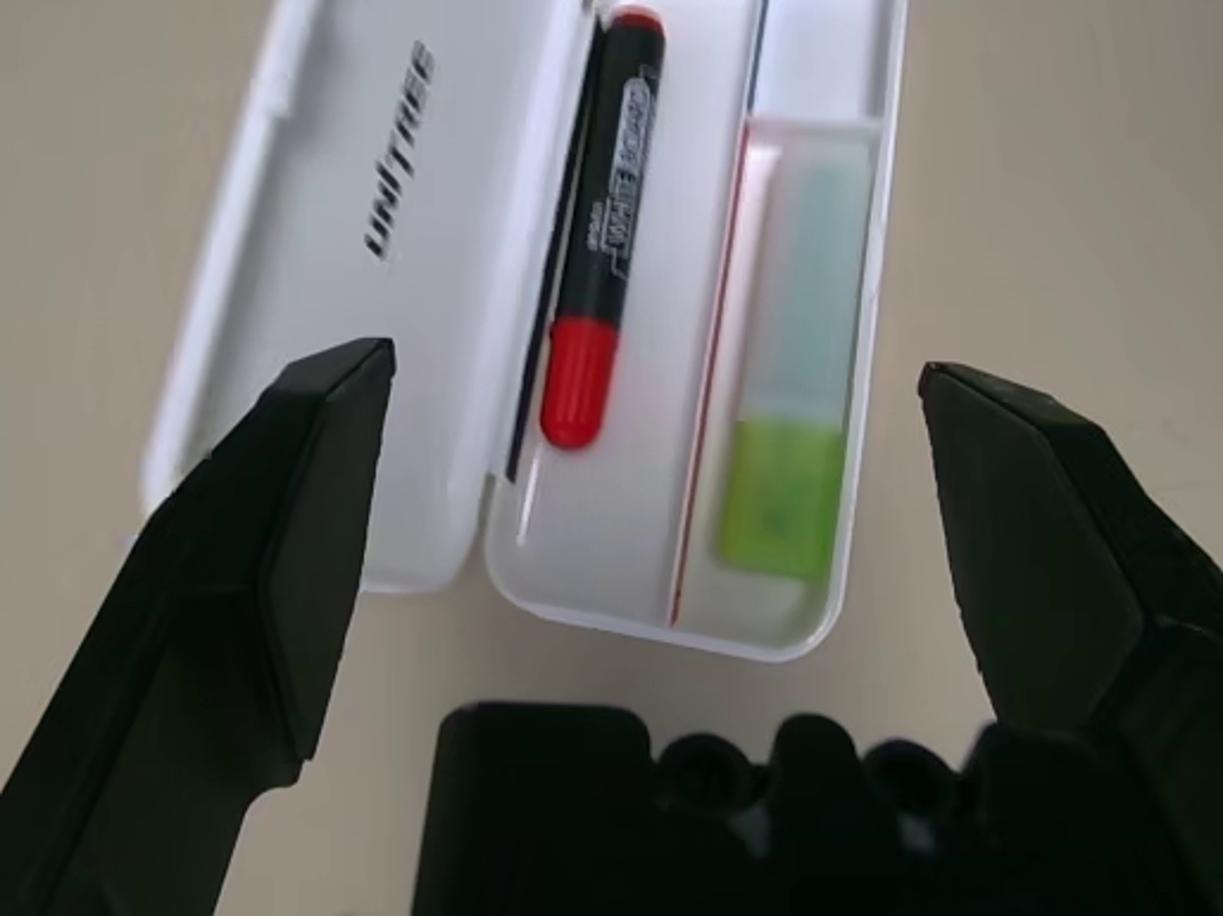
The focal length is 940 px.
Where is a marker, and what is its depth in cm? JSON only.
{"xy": [600, 243], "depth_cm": 24.4}
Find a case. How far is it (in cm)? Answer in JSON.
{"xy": [389, 201], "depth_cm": 21.5}
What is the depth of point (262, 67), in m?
0.182
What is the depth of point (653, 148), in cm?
26.1
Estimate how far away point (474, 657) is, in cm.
23.4
